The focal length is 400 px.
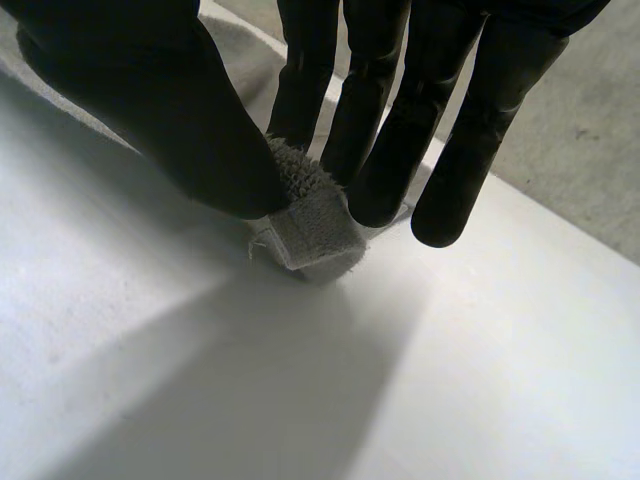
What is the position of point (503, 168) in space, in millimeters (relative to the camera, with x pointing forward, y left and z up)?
(592, -282, 103)

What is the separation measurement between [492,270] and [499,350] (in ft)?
0.314

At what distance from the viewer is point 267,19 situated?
2.292 ft

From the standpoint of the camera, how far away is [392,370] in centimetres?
22.3

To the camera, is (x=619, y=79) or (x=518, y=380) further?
(x=619, y=79)

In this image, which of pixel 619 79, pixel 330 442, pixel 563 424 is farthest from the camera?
pixel 619 79

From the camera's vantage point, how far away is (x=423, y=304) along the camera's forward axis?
0.906 feet

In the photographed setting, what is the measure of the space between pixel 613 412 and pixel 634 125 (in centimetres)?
40.4

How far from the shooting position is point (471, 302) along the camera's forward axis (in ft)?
0.986

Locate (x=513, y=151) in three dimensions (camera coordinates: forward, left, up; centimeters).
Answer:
(57.8, -29.1, 12.6)

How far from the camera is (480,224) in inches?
16.53

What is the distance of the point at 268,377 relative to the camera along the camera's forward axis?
19.0 centimetres

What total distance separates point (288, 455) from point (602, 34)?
1.972 feet

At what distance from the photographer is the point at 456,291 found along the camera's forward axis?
0.993 ft

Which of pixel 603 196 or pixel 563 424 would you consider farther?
pixel 603 196

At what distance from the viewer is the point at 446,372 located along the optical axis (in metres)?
0.238

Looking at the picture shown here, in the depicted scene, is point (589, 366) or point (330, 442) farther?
point (589, 366)

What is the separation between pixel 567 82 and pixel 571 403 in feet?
1.448

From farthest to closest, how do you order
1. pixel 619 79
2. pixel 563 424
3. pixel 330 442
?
pixel 619 79 → pixel 563 424 → pixel 330 442

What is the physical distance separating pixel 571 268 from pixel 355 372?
34.4 centimetres

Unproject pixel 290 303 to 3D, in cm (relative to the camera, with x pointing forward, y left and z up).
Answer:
(22.9, 1.5, -3.9)

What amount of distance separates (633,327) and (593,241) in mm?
194

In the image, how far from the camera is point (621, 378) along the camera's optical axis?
12.21 inches
